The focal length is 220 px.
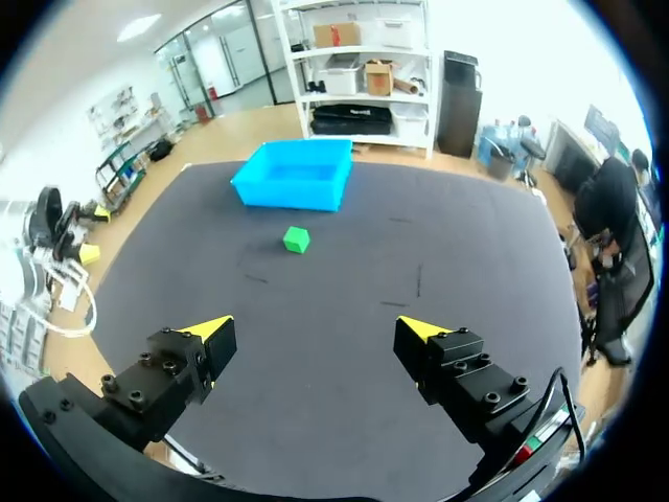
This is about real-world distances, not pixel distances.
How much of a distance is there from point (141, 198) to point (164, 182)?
0.452m

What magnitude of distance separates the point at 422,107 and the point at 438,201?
1609 mm

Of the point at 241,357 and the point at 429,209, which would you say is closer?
the point at 241,357

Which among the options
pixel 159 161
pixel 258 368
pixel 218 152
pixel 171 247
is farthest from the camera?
pixel 159 161

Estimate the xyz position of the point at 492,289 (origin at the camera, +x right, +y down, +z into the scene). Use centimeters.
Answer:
(26.8, 7.1, 26.9)

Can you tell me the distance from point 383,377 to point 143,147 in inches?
198.50

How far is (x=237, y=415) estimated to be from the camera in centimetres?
22.1

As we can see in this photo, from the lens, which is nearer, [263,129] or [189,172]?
[189,172]

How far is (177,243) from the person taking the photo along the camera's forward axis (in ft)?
1.479

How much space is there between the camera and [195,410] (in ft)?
0.733

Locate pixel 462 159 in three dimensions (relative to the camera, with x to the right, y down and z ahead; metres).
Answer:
(1.227, -0.744, 1.565)

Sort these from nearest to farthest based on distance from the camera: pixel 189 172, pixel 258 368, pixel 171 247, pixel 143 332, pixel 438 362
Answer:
pixel 438 362, pixel 258 368, pixel 143 332, pixel 171 247, pixel 189 172

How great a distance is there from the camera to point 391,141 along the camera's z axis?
5.401 feet

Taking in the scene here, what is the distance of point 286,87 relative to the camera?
2883mm

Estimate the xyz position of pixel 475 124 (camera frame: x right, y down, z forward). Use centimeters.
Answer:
(126.9, -99.4, 132.4)

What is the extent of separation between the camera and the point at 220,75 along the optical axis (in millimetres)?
2832

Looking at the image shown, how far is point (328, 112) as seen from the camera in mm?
1711

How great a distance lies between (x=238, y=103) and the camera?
10.728 feet

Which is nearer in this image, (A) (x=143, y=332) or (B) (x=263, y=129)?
(A) (x=143, y=332)

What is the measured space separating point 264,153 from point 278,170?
0.059 meters

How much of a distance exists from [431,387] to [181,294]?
433mm

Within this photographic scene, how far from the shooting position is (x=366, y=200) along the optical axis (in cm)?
42.9

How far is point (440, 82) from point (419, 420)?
200.9cm
